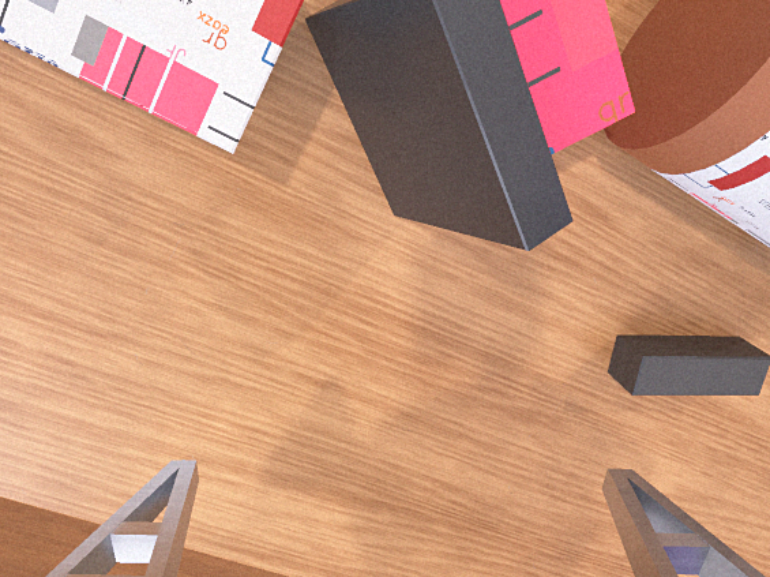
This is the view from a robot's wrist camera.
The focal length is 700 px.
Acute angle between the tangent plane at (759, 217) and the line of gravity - 24°
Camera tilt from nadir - 24°
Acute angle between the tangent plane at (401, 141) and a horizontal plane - 74°
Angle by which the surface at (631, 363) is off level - 90°
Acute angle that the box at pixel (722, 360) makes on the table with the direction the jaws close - 4°
